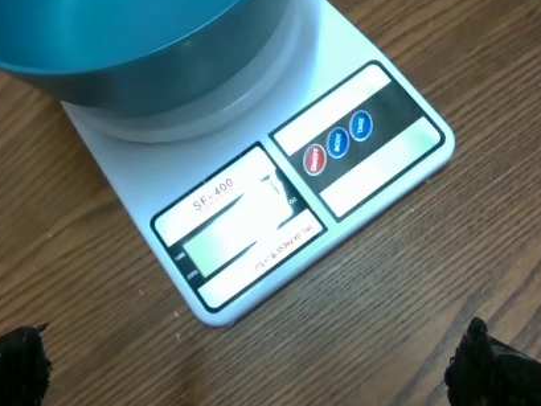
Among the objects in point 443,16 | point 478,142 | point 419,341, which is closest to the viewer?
point 419,341

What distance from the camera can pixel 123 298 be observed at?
0.721 ft

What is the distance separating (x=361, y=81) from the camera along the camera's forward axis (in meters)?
0.218

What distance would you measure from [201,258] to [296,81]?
0.101 metres

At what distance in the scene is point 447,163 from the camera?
0.221 metres

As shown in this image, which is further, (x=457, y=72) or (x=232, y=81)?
(x=457, y=72)

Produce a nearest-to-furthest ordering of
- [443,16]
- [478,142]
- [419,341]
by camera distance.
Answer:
[419,341]
[478,142]
[443,16]

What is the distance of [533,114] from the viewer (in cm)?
22.3

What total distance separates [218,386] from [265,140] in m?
0.120

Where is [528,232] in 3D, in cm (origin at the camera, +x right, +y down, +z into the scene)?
(12.2, 1.4, 20.6)

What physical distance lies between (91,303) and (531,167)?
233 mm

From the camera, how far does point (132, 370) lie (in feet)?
0.683

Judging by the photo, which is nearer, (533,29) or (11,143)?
(533,29)

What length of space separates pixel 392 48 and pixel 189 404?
216mm

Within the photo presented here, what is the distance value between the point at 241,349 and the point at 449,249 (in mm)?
110

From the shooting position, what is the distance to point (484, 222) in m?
0.210

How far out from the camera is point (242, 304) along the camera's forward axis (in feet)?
0.648

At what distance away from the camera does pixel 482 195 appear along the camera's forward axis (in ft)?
0.701

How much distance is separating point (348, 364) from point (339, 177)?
0.284ft

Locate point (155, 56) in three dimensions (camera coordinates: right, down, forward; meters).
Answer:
(-0.038, -0.049, 0.141)

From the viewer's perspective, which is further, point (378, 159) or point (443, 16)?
point (443, 16)

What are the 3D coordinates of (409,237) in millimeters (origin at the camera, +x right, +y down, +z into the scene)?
(68, 17, 212)

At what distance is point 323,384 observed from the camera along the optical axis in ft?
0.644
